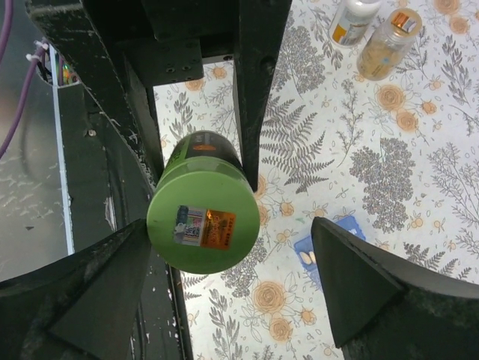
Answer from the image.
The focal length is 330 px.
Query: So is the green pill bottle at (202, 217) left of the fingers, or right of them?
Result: Left, that's it.
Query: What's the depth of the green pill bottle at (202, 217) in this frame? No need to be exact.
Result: Somewhere near 14 cm.
